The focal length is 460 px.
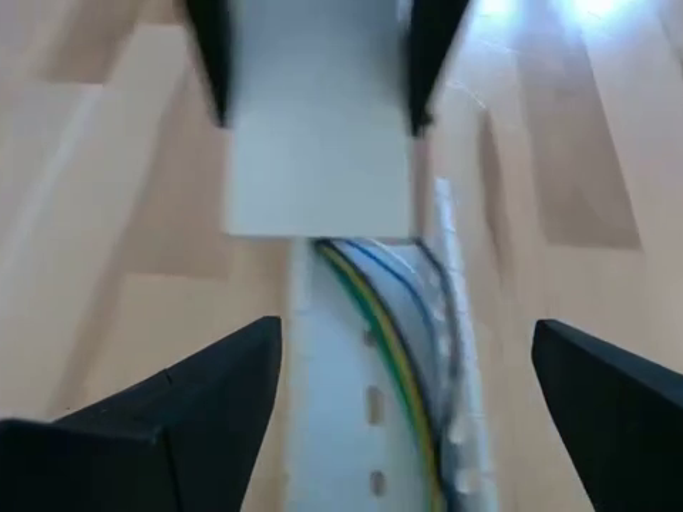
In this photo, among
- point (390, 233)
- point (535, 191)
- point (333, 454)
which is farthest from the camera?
point (535, 191)

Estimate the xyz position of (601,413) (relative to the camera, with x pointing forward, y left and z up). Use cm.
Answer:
(7.7, -4.5, -2.7)

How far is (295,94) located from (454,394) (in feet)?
0.400

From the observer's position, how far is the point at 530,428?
16.8 cm

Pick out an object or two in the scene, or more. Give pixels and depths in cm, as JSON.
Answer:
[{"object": "rail", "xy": [336, 413], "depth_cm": 17.3}]

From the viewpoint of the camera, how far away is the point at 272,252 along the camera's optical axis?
0.687ft

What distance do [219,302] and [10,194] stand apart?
12.1cm

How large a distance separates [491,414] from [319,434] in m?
0.065

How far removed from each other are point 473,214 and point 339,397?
10.6 centimetres

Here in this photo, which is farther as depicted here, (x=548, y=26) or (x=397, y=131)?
(x=548, y=26)

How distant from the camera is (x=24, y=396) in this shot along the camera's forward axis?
0.179m

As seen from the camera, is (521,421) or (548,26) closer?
(521,421)

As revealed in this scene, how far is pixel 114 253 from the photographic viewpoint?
0.210 meters

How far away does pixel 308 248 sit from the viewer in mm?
209

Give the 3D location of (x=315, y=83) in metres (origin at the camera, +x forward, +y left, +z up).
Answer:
(0.144, 0.008, 0.054)

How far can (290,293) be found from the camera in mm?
199

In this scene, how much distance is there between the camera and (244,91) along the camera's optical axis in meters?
0.141

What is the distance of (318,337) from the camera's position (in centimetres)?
18.8
